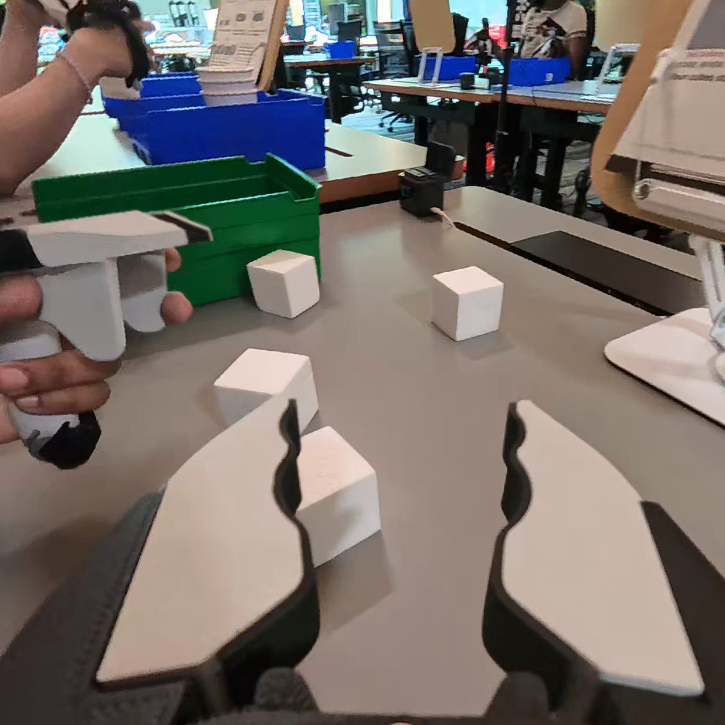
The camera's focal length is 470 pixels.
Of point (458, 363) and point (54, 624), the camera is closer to point (54, 624).
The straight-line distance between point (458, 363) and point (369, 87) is 317.2 cm.
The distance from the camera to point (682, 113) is 31.9 cm.
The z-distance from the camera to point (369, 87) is 314.3 cm.
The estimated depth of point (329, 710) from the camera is 18.9 cm.
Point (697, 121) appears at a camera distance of 31.0 cm.
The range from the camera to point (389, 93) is 305.1 cm.
